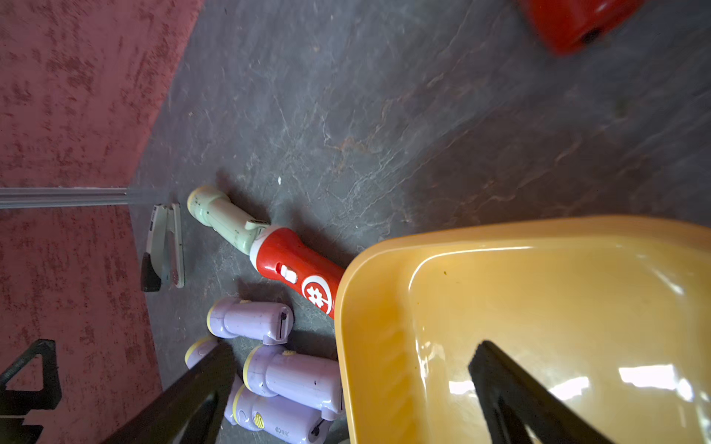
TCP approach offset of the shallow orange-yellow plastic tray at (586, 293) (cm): 3.4
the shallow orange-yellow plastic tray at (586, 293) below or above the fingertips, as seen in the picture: above
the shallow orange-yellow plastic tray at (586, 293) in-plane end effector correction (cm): right 11.7; up 0.1
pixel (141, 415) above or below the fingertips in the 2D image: below
